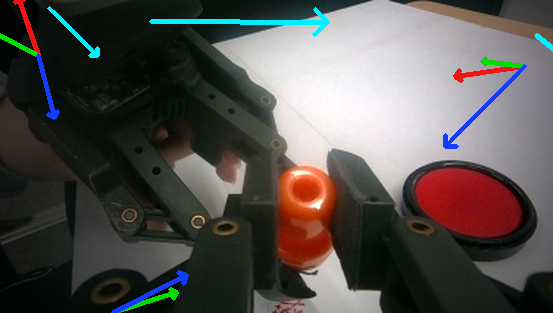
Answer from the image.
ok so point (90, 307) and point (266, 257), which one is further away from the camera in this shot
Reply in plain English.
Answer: point (266, 257)
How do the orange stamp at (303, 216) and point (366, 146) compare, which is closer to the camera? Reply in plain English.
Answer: The orange stamp at (303, 216) is nearer.
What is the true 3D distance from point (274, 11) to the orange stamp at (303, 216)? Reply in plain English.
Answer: Just about 20.3 in.
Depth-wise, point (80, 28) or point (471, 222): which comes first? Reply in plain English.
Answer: Point (80, 28) is nearer.
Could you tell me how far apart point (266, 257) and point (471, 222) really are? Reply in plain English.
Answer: approx 6.0 in
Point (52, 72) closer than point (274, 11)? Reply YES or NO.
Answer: YES.
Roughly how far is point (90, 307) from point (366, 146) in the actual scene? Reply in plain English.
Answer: That's roughly 9.2 in.
